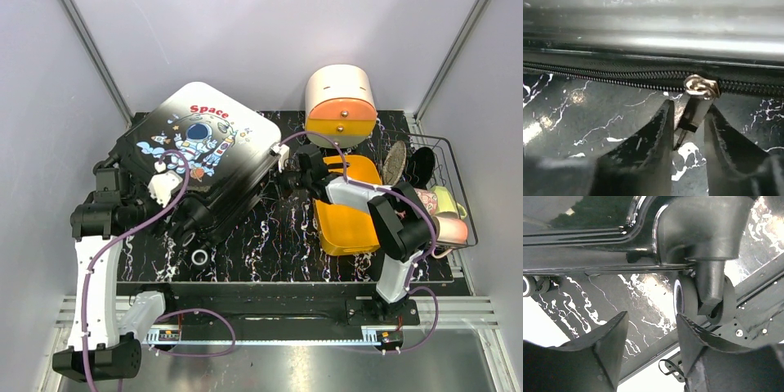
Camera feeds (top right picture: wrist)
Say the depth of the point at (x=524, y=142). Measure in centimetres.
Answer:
36.2
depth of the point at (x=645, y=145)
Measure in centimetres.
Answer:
9.4
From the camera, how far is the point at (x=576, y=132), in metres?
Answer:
0.321
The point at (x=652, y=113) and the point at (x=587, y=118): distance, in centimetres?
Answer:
8.1
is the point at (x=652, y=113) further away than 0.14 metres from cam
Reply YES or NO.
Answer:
YES
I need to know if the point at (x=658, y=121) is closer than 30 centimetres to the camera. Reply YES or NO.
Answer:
YES
